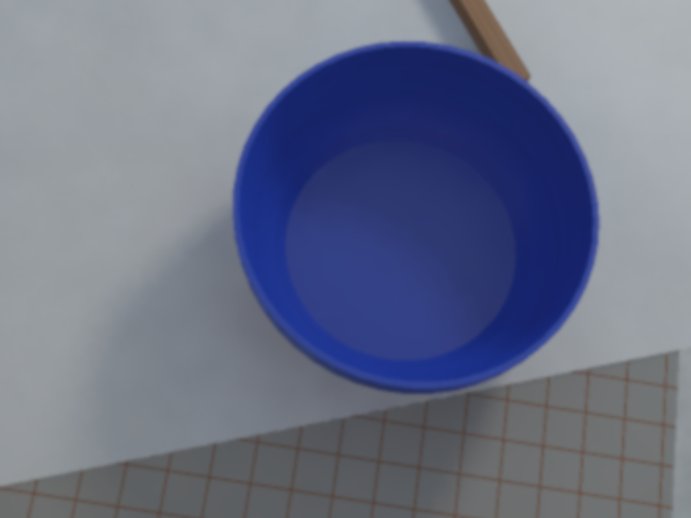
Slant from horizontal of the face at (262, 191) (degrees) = 64
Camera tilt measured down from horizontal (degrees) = 72
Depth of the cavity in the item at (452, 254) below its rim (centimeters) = 5.0
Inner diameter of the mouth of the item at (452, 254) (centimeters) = 13.5
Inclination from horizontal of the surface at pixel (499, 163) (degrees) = 52
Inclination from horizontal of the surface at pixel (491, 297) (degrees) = 1
